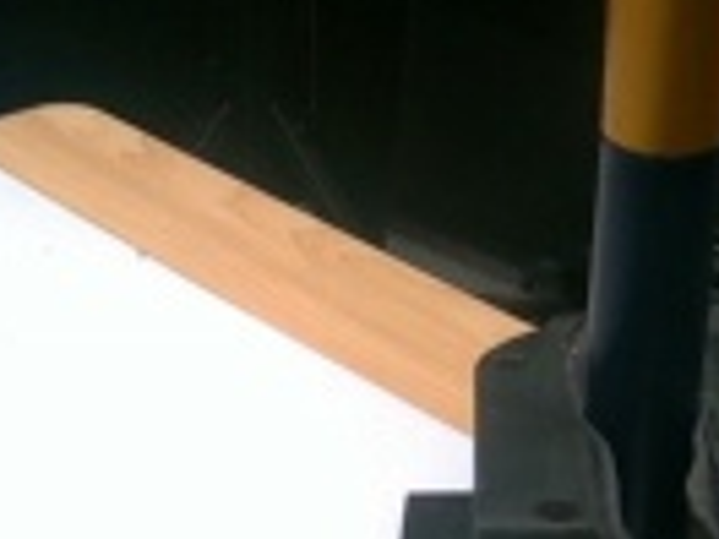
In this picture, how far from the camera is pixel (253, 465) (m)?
Its depth is about 0.387 m.

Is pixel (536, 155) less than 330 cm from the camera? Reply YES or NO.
YES.

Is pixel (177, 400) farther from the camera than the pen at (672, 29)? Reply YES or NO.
YES.

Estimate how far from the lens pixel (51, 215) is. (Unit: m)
It's roughly 0.529 m from the lens.

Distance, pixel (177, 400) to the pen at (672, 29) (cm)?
Best guess: 35.9 cm.

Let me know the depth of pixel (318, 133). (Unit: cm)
161.1 cm, roughly.

